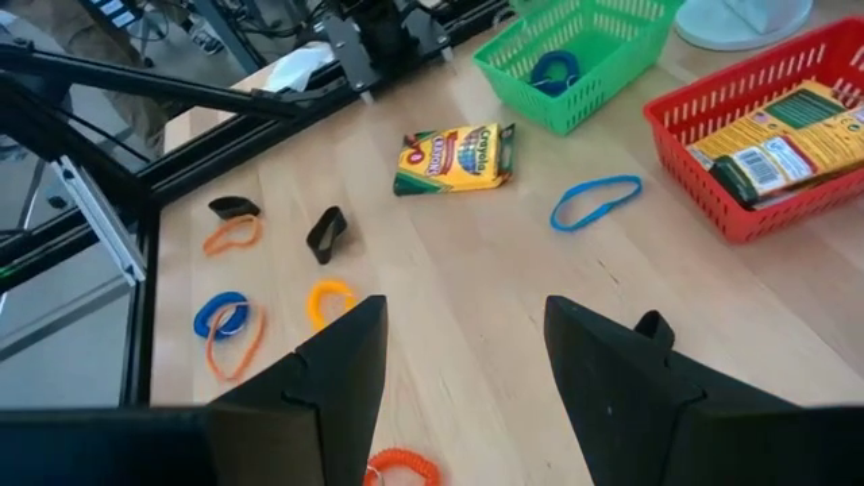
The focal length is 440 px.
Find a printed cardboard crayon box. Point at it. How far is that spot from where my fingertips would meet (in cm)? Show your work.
Where the fingertips would meet: at (472, 315), depth ≈ 10.9 cm
Printed cardboard crayon box: at (456, 159), depth ≈ 40.8 cm
Forward = object depth − fingertip depth = 40.8 − 10.9 = 29.9 cm
Right of the fingertips ≈ 1.4 cm
Down from the fingertips ≈ -9.4 cm
Distance = √(forward² + right² + down²) = √(29.9² + 1.4² + (-9.4)²) = 31.4 cm
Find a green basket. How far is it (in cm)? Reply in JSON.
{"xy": [610, 31], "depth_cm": 43.6}
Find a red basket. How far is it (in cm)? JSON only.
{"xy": [820, 56], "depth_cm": 31.2}
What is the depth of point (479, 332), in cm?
32.3
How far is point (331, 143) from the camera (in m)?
0.50
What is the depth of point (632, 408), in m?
0.07
